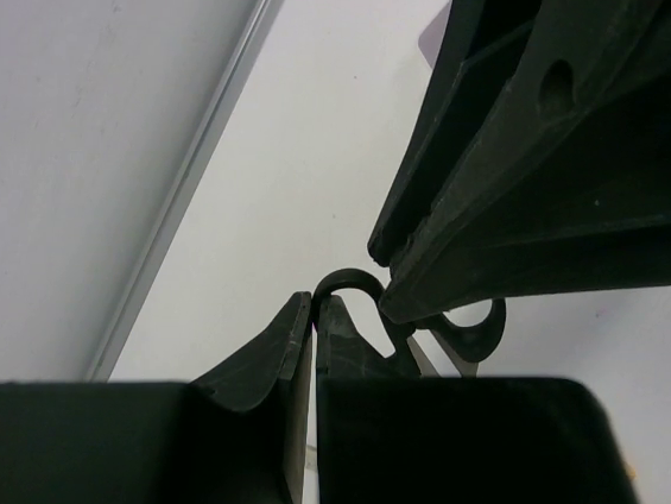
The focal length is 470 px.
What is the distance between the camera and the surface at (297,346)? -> about 0.099 meters
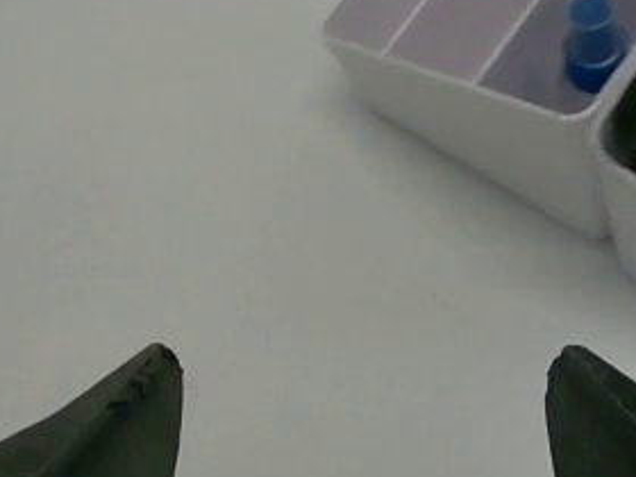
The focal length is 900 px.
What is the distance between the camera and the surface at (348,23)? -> about 0.400 meters
